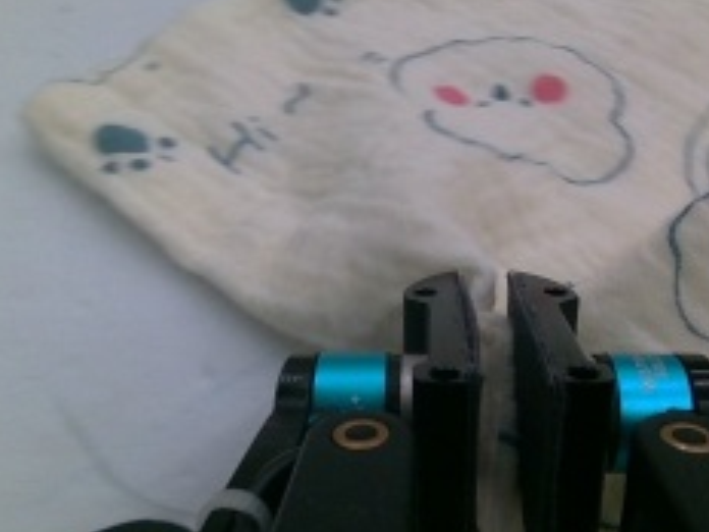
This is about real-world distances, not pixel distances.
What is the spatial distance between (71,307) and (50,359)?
0.035 ft

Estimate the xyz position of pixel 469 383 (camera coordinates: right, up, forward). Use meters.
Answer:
(0.013, -0.014, 0.075)

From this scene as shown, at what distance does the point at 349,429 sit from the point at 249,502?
1.3cm

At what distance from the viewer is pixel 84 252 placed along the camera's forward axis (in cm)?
13.5

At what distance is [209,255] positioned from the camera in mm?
116

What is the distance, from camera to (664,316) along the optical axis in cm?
10.0

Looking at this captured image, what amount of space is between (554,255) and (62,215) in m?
0.098

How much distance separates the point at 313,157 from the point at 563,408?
0.271 feet

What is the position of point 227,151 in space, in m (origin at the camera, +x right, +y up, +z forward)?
(-0.025, 0.023, 0.140)

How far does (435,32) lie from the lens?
0.172m

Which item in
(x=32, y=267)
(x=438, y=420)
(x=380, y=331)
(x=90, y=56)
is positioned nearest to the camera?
(x=438, y=420)

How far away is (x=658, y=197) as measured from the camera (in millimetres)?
129

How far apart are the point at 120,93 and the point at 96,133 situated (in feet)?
0.053

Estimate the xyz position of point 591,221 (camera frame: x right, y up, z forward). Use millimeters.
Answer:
(45, 8, 122)

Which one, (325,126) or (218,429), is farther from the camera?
(325,126)

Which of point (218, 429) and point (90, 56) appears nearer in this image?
point (218, 429)

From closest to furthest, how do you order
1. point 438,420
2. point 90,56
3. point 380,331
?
point 438,420, point 380,331, point 90,56

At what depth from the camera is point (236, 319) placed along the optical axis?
0.108 metres

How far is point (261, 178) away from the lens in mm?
134

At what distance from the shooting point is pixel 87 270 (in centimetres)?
13.3

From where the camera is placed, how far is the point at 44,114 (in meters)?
0.153

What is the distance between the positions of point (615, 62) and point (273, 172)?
0.094 m
